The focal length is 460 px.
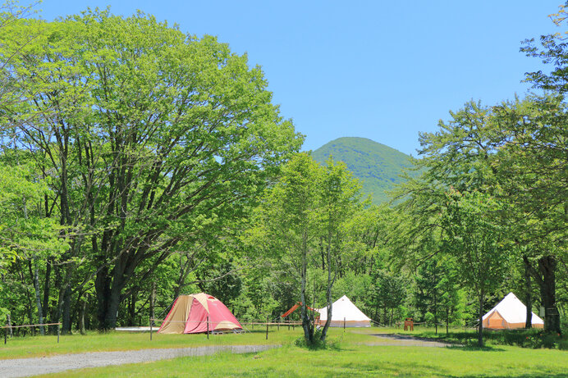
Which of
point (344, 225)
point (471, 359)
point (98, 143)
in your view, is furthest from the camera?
point (98, 143)

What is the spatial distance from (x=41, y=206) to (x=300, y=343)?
77.4 ft

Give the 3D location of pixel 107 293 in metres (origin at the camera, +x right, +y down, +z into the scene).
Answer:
(-10.55, 6.22, 27.31)

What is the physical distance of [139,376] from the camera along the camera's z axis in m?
10.5

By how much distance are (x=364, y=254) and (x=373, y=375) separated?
31.9 ft

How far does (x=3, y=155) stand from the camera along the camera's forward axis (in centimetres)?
2556

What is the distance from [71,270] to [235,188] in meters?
9.91

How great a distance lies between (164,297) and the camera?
155 ft

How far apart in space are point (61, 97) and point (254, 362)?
14.5 metres

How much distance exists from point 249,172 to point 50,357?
1414cm

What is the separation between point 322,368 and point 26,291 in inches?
1075

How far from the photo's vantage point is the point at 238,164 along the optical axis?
25.0 meters

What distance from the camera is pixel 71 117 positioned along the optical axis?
21656 mm

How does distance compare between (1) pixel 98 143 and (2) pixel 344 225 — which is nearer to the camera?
(2) pixel 344 225

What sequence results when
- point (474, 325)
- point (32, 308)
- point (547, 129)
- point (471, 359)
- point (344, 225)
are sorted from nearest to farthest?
point (547, 129), point (471, 359), point (344, 225), point (32, 308), point (474, 325)

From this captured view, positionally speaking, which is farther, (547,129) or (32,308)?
(32,308)

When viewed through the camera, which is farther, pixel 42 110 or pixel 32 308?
pixel 32 308

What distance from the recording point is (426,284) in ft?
163

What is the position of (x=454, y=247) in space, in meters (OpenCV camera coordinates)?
(9.09, 3.11, 24.44)

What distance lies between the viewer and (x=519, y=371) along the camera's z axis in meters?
13.5

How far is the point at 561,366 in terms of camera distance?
14719 mm

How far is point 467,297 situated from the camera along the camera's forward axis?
56531 millimetres

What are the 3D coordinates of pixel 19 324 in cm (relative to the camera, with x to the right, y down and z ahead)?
(-2386, 1221, 4125)
